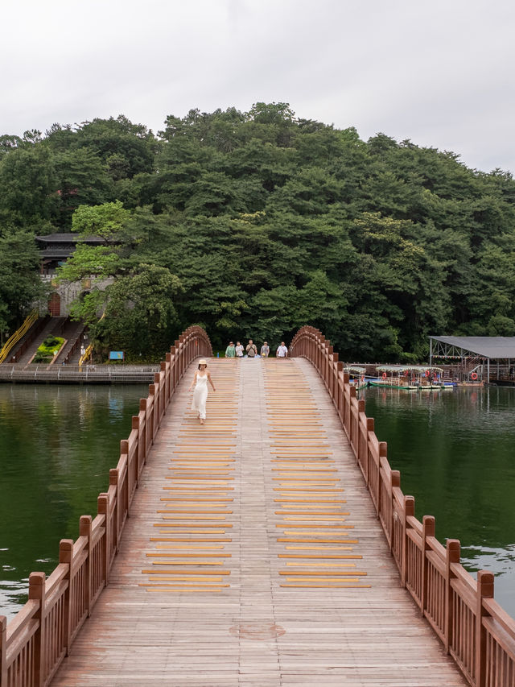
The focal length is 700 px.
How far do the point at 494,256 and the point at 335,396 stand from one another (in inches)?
2005

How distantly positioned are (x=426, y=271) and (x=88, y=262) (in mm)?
27914

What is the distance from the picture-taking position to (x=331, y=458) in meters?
13.6

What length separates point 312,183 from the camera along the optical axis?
59531 millimetres

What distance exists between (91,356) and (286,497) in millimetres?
44587

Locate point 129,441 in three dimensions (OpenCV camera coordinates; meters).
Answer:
(-2.04, 1.57, 11.20)

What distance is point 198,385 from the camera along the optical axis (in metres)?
15.6

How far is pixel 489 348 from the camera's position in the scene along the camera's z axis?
54.9 m

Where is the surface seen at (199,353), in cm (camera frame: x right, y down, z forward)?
(-219, 40, 2661)

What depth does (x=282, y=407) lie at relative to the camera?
17156 millimetres

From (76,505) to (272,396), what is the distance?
647cm

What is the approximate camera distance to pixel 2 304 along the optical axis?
51781 millimetres

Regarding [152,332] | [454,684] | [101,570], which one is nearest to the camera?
[454,684]

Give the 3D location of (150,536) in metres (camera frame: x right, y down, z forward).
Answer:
(-1.58, 2.86, 10.35)

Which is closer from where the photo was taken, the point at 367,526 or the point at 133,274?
the point at 367,526

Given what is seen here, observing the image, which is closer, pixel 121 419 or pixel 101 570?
pixel 101 570

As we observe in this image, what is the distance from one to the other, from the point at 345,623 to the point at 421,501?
43.8ft

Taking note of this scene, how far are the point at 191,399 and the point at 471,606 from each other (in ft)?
38.3

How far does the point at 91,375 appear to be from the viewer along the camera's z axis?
48.6 m

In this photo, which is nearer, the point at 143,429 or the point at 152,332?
the point at 143,429

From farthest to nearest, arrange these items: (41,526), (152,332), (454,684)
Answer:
(152,332) > (41,526) > (454,684)

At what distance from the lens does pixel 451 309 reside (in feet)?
202

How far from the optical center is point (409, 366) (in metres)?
56.1
